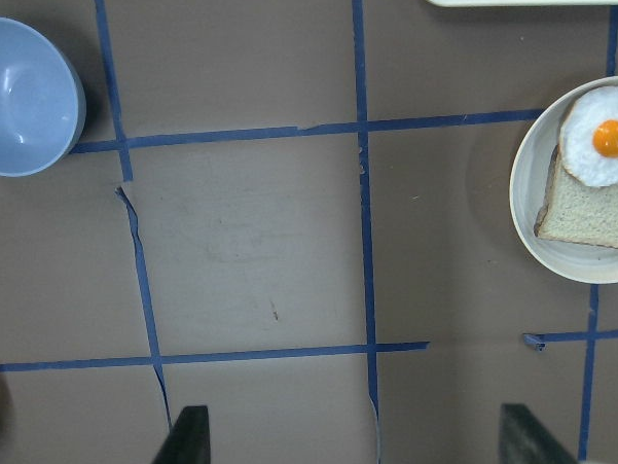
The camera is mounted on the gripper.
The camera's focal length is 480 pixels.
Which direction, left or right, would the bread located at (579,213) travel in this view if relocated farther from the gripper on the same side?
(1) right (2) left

(1) right

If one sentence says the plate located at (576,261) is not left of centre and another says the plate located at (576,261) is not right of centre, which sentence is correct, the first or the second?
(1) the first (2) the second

(1) the first

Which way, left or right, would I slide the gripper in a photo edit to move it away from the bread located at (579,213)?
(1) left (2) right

(1) left

